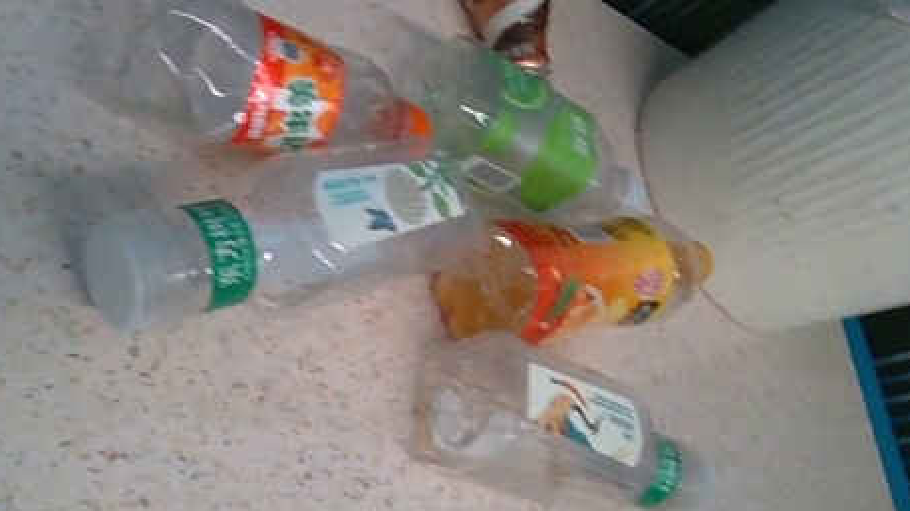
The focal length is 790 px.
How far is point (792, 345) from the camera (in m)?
0.621
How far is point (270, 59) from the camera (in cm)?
30.0
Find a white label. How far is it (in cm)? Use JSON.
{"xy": [574, 409], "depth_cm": 33.5}
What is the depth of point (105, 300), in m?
0.267
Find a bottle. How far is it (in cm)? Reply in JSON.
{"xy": [522, 423], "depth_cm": 31.4}
